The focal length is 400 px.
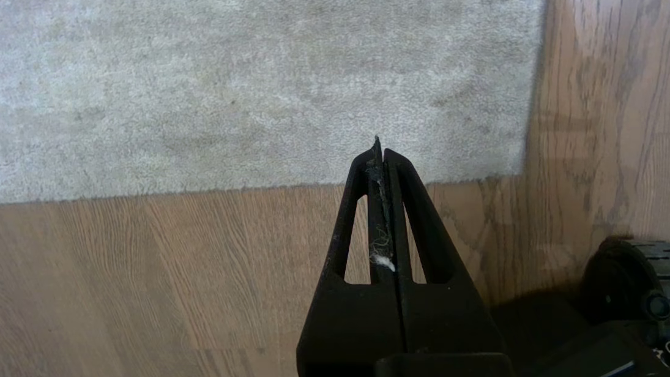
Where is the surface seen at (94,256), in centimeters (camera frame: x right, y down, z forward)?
(-35.7, 10.1, 59.4)

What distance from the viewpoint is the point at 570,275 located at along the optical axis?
21.35 inches

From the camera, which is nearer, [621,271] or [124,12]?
[124,12]

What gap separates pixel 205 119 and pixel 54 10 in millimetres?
190

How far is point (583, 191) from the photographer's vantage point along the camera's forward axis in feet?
1.599

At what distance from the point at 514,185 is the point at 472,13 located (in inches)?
8.58

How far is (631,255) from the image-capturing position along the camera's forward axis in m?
0.448

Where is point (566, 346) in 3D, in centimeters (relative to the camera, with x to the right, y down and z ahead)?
(21.5, 14.6, 35.8)

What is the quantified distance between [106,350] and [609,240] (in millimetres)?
803

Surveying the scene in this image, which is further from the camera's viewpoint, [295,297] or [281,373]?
[281,373]

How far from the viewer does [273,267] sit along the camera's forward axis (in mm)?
566

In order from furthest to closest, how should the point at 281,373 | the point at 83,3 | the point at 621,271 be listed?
the point at 281,373 > the point at 621,271 > the point at 83,3

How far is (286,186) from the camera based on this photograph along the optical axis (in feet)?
1.656

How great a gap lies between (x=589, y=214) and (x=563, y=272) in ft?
0.309

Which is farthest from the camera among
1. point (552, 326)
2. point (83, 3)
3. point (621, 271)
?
point (552, 326)

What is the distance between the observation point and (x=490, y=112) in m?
0.436

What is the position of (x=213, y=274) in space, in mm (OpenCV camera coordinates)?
(-177, 126, 581)

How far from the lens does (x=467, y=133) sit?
44.7 centimetres

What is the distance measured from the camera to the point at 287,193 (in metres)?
0.510

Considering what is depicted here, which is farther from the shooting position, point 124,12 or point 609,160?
point 609,160

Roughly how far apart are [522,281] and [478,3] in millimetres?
378

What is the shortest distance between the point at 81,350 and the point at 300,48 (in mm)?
643

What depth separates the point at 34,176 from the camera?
1.736ft
